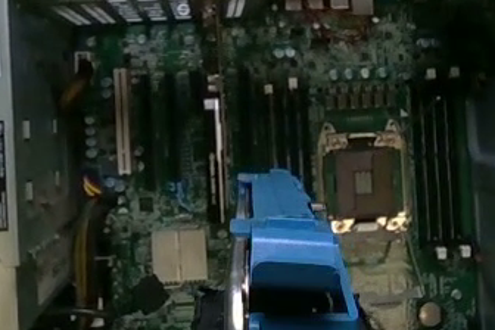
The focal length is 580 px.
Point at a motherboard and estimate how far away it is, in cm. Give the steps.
Pixel: (329, 86)
Edges: (83, 182), (468, 173)
Apparent span = √((468 - 83)² + (182 - 173)²) = 385 px
Real span ≈ 31.8 cm
Distance from the camera = focal length · real span / apparent span = 580 · 31.8 / 385 = 47.9 cm
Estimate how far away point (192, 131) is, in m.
0.488
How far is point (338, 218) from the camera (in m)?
0.485
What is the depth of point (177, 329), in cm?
48.2
